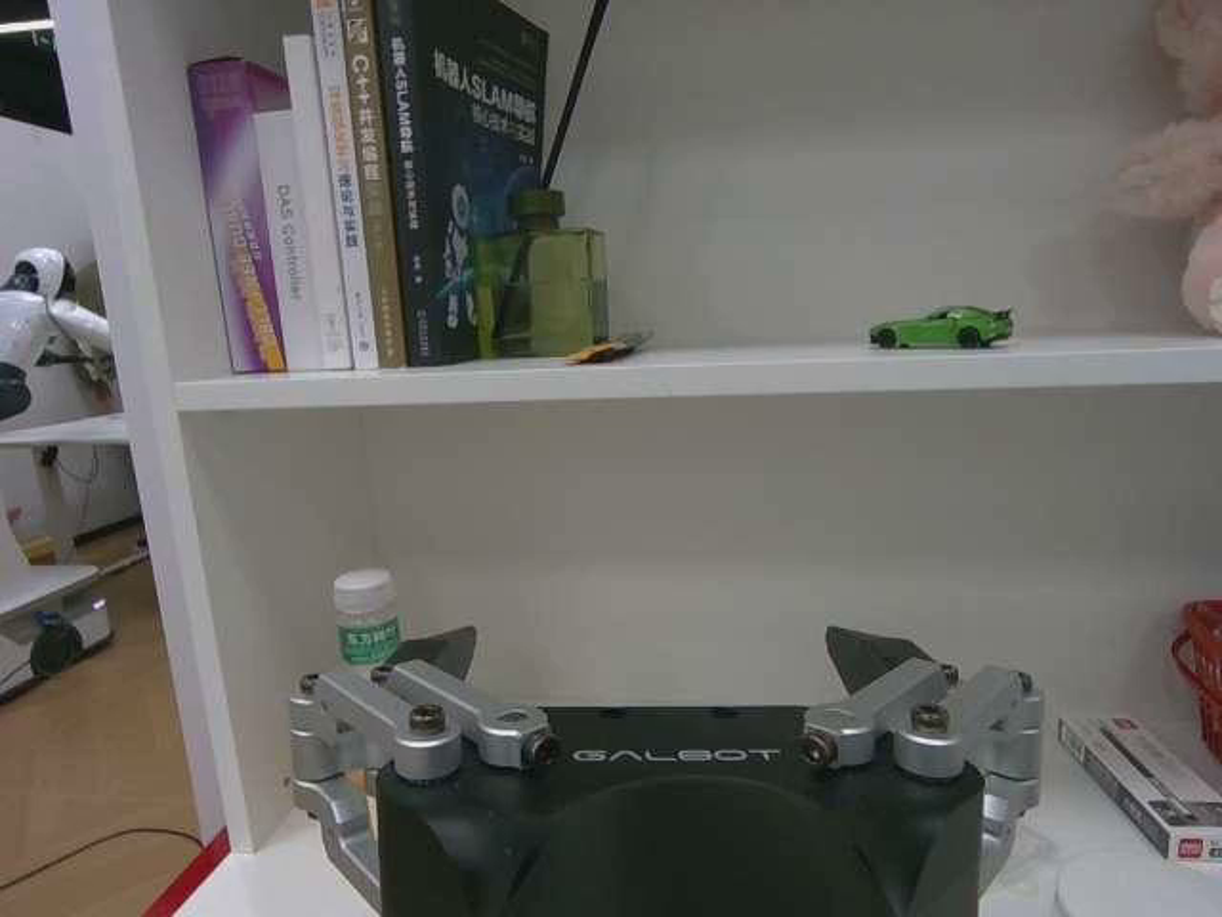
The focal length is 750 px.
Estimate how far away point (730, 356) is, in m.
0.487
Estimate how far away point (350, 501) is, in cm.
69.2
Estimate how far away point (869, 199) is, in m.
0.608
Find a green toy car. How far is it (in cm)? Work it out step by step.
Pixel: (940, 327)
Endpoints: (871, 327), (1012, 327)
Apparent size = 1012 - 871 = 141 px
True size ≈ 8.1 cm
Distance = focal length · true size / apparent size = 750 · 8.1 / 141 = 43.1 cm
